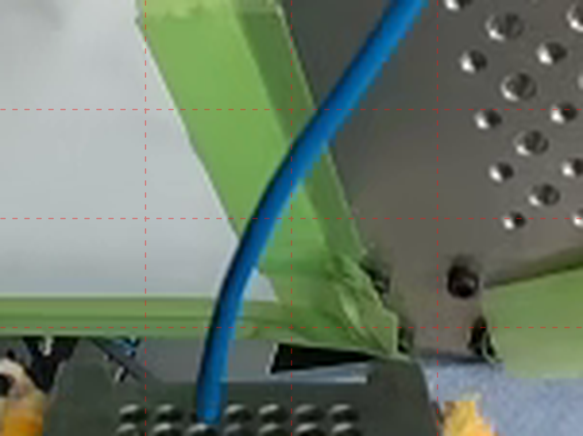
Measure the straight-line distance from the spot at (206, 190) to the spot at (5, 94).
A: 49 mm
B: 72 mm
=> B: 72 mm
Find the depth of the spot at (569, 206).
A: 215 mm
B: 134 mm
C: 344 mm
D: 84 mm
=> C: 344 mm
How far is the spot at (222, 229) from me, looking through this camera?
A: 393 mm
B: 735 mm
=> A: 393 mm
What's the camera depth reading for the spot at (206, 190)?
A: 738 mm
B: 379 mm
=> B: 379 mm
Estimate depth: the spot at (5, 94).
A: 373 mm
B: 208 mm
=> A: 373 mm
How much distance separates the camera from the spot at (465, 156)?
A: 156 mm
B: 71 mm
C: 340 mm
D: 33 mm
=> C: 340 mm
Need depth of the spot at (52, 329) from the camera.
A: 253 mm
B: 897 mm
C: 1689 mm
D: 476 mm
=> D: 476 mm
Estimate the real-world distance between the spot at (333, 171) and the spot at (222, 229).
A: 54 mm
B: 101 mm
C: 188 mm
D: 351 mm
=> A: 54 mm
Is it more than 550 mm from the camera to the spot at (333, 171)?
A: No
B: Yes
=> A: No
